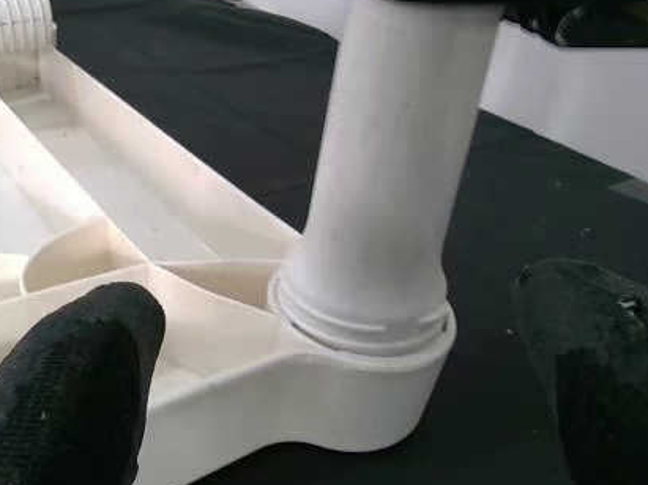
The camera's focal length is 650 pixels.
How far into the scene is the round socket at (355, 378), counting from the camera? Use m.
0.166 m
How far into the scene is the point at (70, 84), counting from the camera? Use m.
0.339 m
